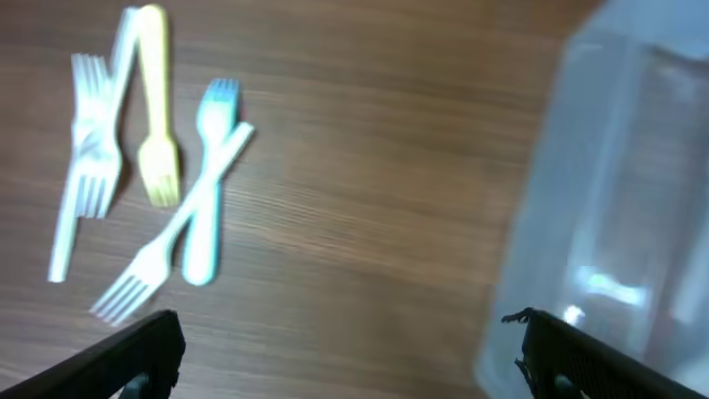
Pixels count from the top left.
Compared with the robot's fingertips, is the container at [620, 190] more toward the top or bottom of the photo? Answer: Top.
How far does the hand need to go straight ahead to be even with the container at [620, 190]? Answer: 186mm.
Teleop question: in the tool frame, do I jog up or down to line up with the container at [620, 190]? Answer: Down.
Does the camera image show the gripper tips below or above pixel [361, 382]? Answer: Above.
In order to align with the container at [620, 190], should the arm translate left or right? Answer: Right.
